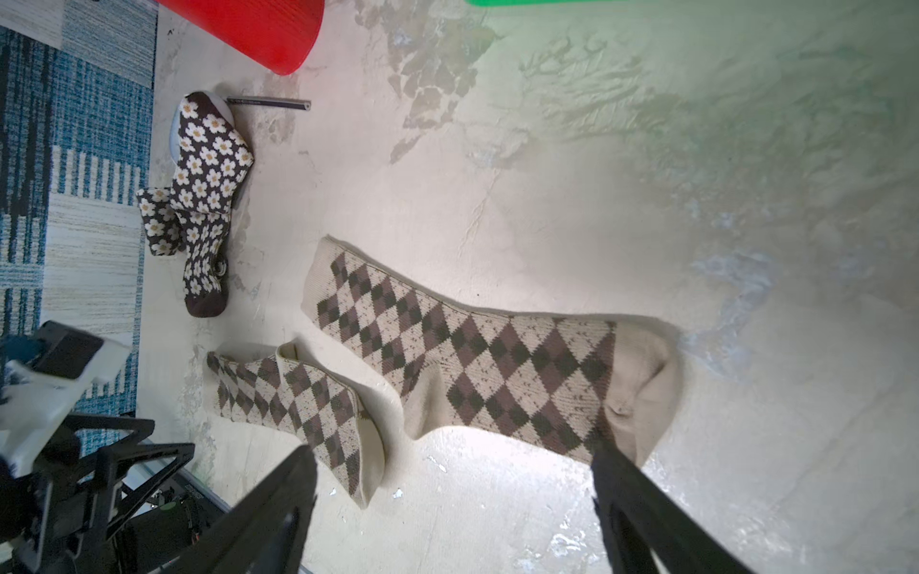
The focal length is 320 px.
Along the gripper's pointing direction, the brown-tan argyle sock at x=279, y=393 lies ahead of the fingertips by 0.193 m.
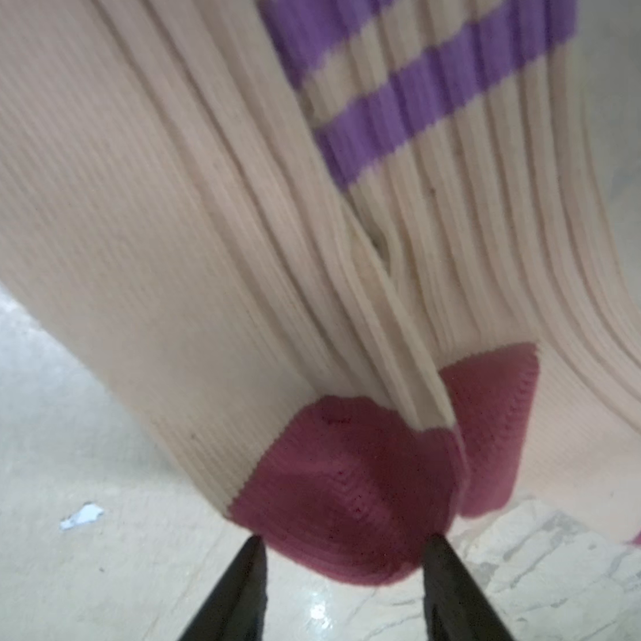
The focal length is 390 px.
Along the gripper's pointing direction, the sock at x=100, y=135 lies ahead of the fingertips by 0.016 m.
